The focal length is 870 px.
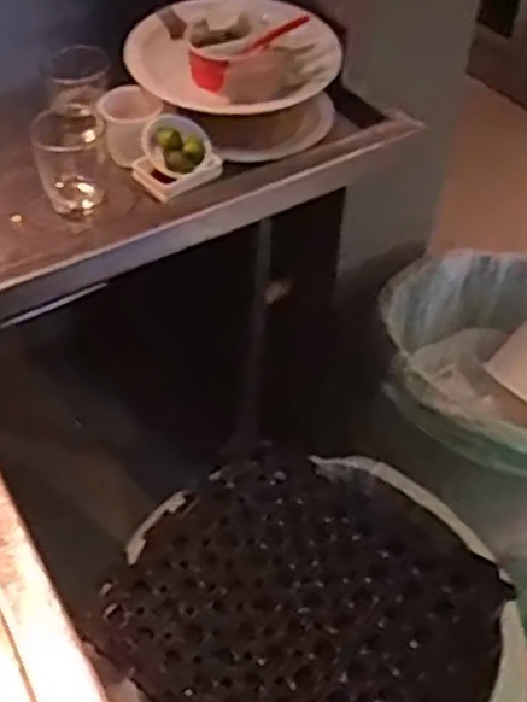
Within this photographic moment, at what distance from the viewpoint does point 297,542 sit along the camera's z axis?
36.20 inches

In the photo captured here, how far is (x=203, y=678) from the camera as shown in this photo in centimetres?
80.1

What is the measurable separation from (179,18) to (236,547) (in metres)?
0.593

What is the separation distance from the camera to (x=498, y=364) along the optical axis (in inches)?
48.39

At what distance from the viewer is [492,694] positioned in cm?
84.9

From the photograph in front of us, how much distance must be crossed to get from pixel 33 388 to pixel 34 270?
86.2 centimetres

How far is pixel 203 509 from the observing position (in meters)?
0.931

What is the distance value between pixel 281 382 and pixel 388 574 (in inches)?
21.40

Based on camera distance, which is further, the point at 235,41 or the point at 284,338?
the point at 284,338

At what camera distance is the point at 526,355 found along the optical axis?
1.232 meters

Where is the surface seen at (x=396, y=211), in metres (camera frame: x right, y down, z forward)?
(0.184, -0.200, 1.257)

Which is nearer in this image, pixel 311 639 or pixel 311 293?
pixel 311 639

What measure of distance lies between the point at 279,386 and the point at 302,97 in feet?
1.922

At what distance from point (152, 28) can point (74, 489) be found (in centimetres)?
97.1

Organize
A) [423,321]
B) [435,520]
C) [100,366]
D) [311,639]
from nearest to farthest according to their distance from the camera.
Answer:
[311,639], [435,520], [423,321], [100,366]

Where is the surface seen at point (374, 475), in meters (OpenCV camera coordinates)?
(0.117, 0.133, 0.991)

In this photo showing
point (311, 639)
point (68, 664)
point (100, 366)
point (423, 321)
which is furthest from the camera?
point (100, 366)

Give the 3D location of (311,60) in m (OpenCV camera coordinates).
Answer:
(0.051, -0.311, 0.921)

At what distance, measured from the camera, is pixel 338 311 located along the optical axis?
4.421 ft

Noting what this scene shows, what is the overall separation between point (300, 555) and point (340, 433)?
0.530 meters

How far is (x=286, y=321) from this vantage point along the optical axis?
136.0 cm

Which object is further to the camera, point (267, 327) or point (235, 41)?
point (267, 327)

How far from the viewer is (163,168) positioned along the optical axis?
2.950ft
